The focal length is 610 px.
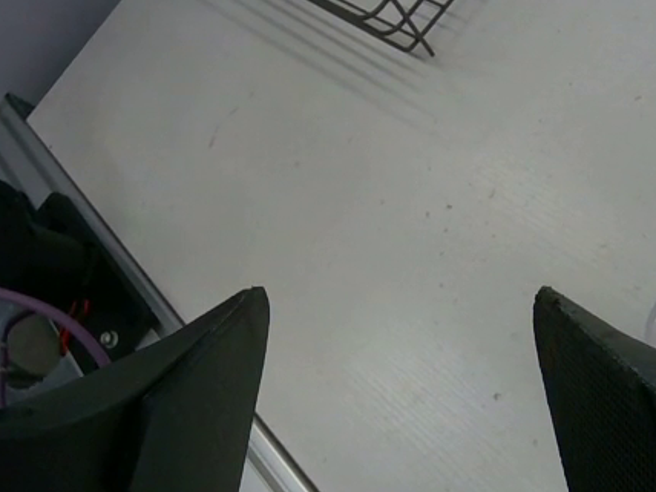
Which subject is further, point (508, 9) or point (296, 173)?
point (296, 173)

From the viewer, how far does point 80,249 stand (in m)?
0.519

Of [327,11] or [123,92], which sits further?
[123,92]

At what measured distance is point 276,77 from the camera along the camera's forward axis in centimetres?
50.7

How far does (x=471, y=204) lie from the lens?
378mm

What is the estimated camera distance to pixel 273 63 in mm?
514

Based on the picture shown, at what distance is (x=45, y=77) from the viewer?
2.349 feet

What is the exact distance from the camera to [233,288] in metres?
0.459

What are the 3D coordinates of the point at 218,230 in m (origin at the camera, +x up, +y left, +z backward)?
(0.013, 0.084, -0.486)

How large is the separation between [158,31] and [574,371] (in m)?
0.599

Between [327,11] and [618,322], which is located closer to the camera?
[618,322]

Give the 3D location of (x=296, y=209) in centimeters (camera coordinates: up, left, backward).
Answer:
(2.8, 2.2, -45.2)

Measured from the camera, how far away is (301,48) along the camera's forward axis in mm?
503

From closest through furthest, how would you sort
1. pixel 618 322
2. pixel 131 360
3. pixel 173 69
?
pixel 131 360, pixel 618 322, pixel 173 69

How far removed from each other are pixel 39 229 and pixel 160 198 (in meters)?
0.094

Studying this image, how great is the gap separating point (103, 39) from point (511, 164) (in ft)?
1.597

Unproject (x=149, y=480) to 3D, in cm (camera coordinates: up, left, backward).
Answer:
(-3.1, 2.3, -8.5)

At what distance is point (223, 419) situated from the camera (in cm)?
11.6

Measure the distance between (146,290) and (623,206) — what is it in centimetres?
36.0

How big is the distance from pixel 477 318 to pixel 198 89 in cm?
34.0

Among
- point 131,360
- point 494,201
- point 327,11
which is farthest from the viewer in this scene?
point 327,11

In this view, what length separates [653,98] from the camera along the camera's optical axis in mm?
336

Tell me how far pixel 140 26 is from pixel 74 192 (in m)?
0.185
